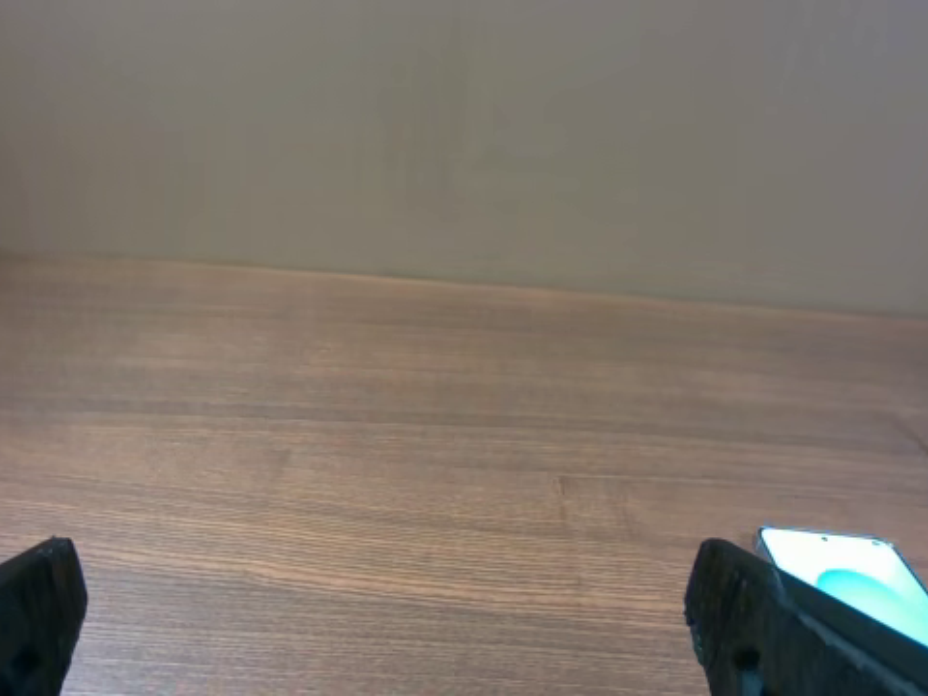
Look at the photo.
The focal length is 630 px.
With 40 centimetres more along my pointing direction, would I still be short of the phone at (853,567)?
no
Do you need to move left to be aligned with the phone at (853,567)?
no
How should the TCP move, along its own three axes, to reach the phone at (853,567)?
23.6 centimetres right, 16.8 centimetres down and 16.6 centimetres forward
